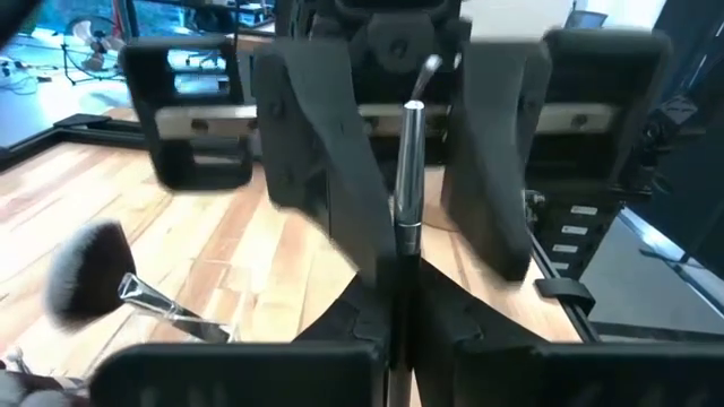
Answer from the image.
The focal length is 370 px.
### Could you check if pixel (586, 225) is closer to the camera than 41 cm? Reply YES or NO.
NO

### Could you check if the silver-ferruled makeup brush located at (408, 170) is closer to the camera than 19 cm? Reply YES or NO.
YES

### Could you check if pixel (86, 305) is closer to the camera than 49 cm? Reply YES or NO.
YES

